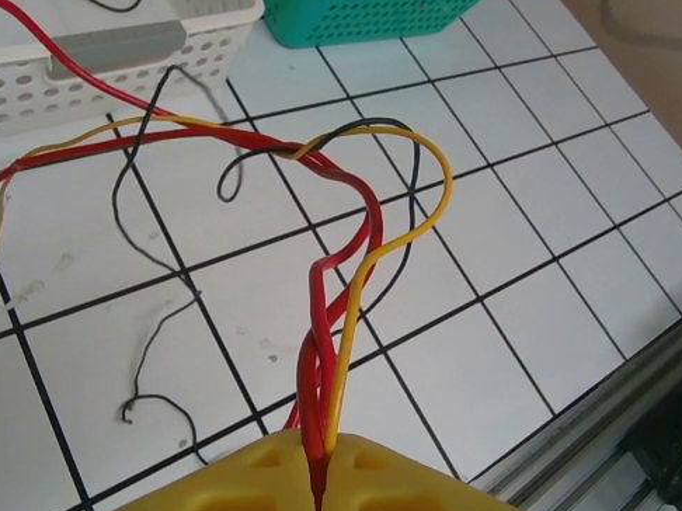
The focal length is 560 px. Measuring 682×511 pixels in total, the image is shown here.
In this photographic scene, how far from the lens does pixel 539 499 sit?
37.3 centimetres

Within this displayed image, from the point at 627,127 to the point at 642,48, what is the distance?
6.05 inches

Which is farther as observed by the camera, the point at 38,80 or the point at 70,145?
the point at 70,145

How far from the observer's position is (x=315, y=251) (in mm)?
391

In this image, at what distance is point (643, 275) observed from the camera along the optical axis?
0.524m

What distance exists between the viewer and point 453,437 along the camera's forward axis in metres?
0.368

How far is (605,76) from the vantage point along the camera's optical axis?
66.7cm

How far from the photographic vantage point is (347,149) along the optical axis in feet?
1.469

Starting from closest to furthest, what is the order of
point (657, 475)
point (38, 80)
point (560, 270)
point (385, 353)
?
point (38, 80) → point (385, 353) → point (657, 475) → point (560, 270)

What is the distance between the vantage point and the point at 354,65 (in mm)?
499

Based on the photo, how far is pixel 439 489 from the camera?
0.072 m

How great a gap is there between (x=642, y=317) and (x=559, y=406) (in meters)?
0.142

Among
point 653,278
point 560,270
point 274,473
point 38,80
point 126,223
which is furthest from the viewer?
point 653,278

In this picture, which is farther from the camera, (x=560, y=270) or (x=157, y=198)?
(x=560, y=270)

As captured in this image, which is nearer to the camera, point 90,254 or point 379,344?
point 90,254

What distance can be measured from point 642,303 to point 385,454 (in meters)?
0.496

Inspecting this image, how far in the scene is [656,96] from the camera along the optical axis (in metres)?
0.721

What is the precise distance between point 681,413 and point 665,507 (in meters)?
0.074

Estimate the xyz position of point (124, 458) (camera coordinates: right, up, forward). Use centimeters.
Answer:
(-11.4, -10.7, 28.3)

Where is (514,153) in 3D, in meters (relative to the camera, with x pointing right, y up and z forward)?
(0.162, 0.095, 0.532)

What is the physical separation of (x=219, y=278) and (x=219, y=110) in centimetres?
14.0

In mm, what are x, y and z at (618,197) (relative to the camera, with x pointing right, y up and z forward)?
(273, 57, 566)

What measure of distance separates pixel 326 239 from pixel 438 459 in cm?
16.5
